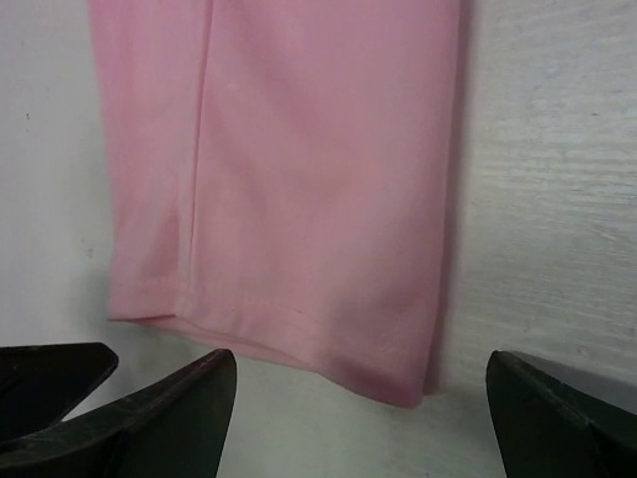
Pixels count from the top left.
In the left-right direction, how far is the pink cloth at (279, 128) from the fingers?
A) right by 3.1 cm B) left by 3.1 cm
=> B
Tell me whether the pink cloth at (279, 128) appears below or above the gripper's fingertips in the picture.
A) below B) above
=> B
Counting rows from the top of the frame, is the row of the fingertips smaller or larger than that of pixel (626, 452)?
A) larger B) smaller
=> B
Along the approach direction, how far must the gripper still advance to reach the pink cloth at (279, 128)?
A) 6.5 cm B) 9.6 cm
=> B
